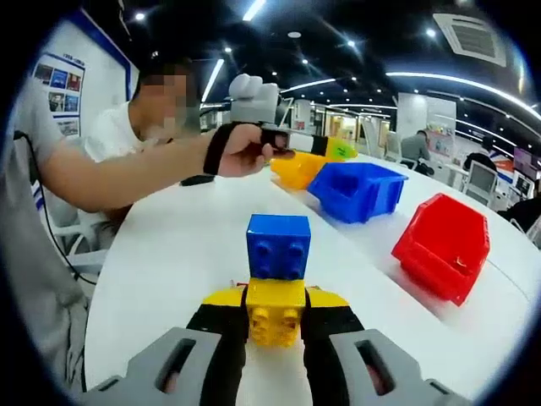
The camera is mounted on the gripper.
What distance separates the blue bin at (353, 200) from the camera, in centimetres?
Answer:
25.5
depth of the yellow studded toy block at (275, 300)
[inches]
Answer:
3.3
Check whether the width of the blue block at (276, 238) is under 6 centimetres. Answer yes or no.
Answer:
yes
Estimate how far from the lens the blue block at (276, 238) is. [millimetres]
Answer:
85
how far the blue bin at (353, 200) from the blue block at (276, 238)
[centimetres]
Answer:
20.9
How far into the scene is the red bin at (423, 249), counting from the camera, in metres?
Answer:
0.140
